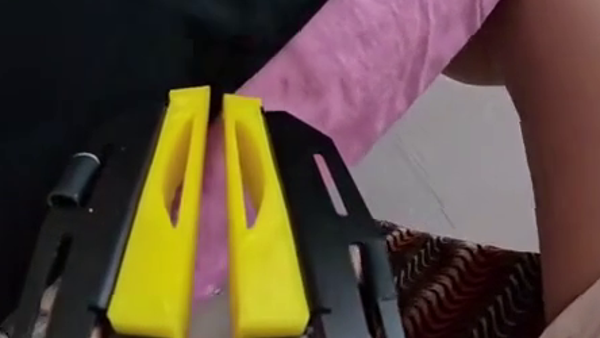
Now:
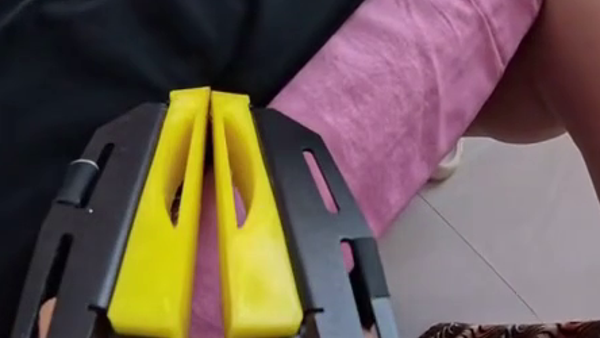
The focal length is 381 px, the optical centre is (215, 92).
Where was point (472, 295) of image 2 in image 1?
[399, 192]
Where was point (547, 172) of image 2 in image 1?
[484, 101]
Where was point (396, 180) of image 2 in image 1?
[383, 112]
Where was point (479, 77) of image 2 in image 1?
[459, 31]
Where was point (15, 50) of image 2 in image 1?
out of view
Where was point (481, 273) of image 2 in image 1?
[411, 180]
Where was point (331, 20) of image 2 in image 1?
out of view
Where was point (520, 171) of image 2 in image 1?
[460, 94]
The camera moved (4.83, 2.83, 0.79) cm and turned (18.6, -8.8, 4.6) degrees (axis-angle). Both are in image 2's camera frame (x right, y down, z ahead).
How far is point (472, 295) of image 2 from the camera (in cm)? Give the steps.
In image 1: (399, 192)
Lens distortion: too large to triangulate
Depth ≈ 60.9 cm
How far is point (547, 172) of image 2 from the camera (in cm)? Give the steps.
In image 1: (484, 101)
Lens distortion: too large to triangulate
Depth ≈ 71.7 cm
